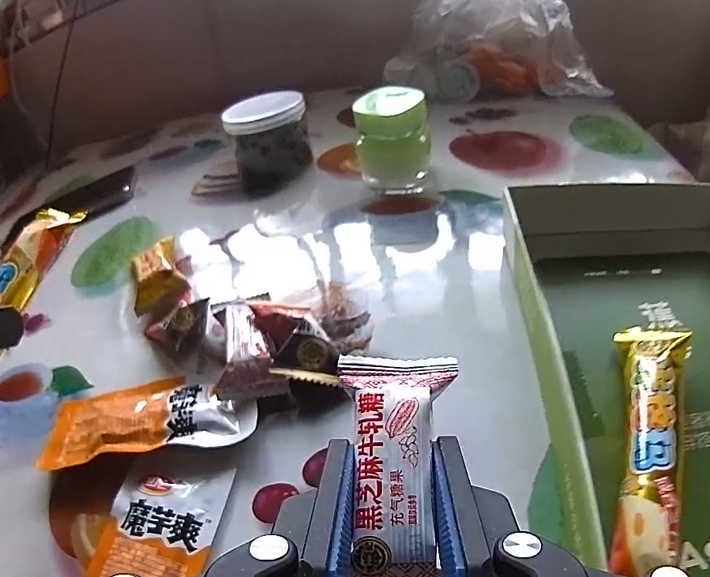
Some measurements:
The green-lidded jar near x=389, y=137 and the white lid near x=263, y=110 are 11.2 cm apart.
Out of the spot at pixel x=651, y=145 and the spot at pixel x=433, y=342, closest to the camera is the spot at pixel x=433, y=342.
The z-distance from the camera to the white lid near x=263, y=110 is 36.6 cm.
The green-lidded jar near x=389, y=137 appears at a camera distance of 32.5 cm.
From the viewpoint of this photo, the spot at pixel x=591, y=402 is 18.5 cm away.
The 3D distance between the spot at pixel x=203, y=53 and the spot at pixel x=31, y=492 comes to 56.9 cm.
